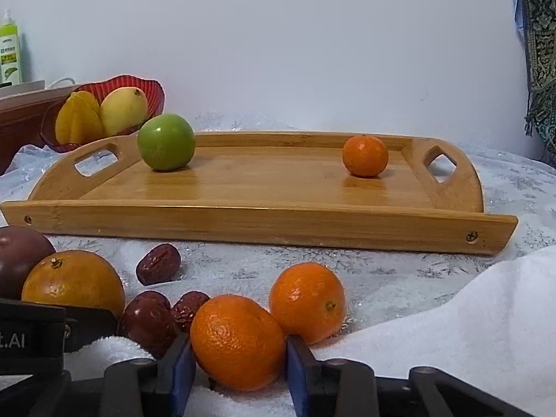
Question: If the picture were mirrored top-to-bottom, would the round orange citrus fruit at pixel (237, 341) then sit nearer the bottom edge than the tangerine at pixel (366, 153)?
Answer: no

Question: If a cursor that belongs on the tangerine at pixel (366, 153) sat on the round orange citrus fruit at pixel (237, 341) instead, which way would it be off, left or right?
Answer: left

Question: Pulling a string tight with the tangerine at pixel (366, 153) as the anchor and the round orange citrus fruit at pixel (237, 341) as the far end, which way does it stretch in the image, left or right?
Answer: left

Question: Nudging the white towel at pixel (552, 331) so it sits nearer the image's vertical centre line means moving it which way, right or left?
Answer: left

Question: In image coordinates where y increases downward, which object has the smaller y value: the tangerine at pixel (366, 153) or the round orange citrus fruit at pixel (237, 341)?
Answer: the tangerine

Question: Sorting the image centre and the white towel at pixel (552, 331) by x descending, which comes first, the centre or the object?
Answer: the object

